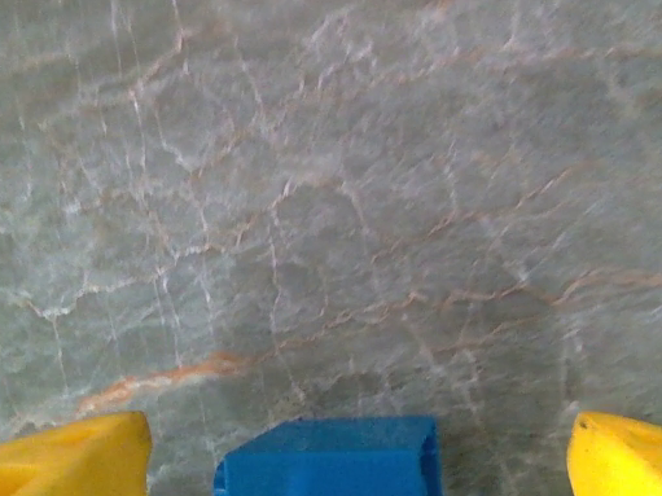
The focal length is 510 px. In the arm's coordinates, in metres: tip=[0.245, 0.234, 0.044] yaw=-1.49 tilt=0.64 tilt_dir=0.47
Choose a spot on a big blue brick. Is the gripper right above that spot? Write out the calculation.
Big blue brick: at (320, 490)
Going straight down, the gripper lands at: (365, 433)
Offset right in the image: about -0.007 m
Offset up in the image: about -0.009 m
Image right, in the arm's axes = (cos(yaw), sin(yaw)) = (cos(-1.49), sin(-1.49)) = (0.081, -0.997)
Image up, in the arm's axes = (-sin(yaw), cos(yaw)) = (0.997, 0.081)
Move = offset right * image right + offset up * image up = -0.007 * (0.081, -0.997) + (-0.009) * (0.997, 0.081) = (-0.010, 0.006) m
New position = tip + move = (0.245, 0.234) + (-0.010, 0.006) = (0.235, 0.240) m
Length of the move = sqrt((-0.010)^2 + 0.006^2) = 0.012 m
Lined up (within 0.02 m)? 0.012 < 0.02, so yes
